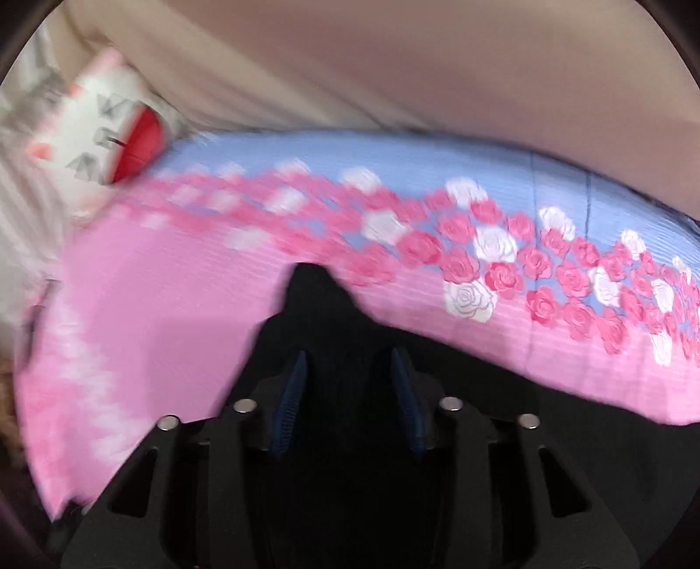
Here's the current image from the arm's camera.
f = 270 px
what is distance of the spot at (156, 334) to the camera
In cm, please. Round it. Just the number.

19

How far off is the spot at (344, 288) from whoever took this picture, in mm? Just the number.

168

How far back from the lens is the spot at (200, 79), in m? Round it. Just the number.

0.26

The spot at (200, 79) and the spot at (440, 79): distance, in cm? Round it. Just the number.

33

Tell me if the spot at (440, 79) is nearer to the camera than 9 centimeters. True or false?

False.

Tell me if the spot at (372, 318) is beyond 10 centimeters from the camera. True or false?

True.

